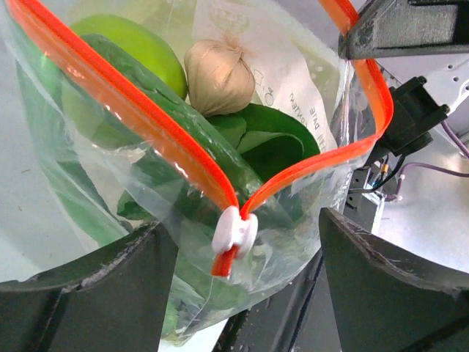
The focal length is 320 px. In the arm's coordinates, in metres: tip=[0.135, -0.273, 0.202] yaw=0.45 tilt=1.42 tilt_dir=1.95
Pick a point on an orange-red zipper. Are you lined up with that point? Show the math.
Orange-red zipper: at (58, 42)
Going straight down, the gripper lands at: (248, 216)
Gap right in the picture: about -0.085 m
Gap up in the picture: about 0.028 m
Picture right, in the arm's axes = (cos(yaw), sin(yaw)) = (cos(0.45), sin(0.45)) = (0.900, 0.435)
Picture up, in the arm's axes = (-sin(yaw), cos(yaw)) = (-0.435, 0.900)
Move = gap right * picture right + gap up * picture up = -0.085 * (0.900, 0.435) + 0.028 * (-0.435, 0.900) = (-0.089, -0.012) m
New position = tip + move = (0.135, -0.273) + (-0.089, -0.012) = (0.046, -0.285) m
Length of the move = sqrt((-0.089)^2 + (-0.012)^2) = 0.090 m
Lined up (within 0.02 m)? 0.090 >= 0.02, so no
